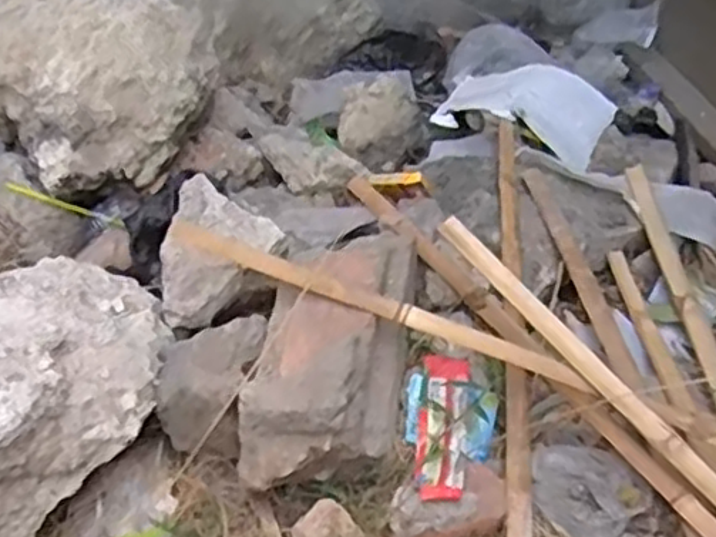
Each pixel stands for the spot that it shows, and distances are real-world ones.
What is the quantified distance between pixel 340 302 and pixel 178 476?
259 millimetres

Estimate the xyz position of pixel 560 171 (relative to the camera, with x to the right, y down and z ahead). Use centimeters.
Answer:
(30.2, -14.4, 125.3)

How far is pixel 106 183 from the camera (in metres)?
1.159

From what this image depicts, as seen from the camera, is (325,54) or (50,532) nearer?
(50,532)

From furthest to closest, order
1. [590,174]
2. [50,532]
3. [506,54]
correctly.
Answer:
1. [506,54]
2. [590,174]
3. [50,532]

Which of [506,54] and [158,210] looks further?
[506,54]

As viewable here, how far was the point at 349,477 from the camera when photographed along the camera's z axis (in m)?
0.920

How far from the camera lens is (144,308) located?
1.018 metres

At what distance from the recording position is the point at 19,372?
2.679 ft

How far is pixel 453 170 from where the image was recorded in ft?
4.132

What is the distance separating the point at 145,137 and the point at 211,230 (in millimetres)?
194

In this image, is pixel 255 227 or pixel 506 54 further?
pixel 506 54

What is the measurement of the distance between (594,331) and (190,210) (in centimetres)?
53.1

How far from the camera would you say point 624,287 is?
1.136 meters

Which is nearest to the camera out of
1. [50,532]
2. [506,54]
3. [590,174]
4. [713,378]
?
[50,532]

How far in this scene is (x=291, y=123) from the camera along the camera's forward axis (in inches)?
55.38

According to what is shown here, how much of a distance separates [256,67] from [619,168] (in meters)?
0.648

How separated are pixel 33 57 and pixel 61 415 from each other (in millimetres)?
577

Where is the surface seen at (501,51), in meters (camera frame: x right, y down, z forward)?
(0.246, -0.370, 1.439)

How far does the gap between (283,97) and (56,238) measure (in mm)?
463

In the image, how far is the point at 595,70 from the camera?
1.534 metres

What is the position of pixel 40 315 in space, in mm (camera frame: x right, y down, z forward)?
(-351, 52, 950)

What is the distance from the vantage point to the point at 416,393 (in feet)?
3.300
